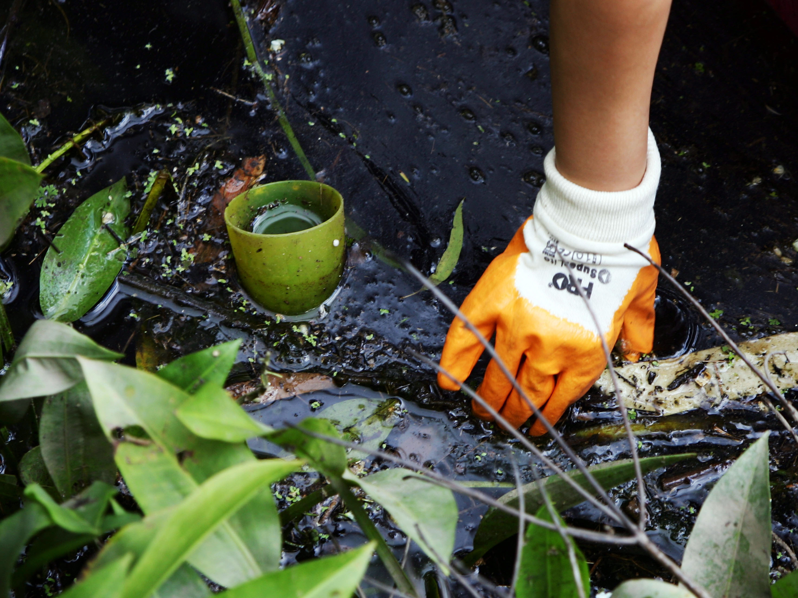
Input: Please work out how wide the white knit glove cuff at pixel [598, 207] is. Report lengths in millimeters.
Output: ~90 millimeters
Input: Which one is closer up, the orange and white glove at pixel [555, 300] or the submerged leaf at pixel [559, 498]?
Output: the submerged leaf
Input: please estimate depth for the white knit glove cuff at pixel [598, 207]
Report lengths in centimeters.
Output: ~53.8 centimeters
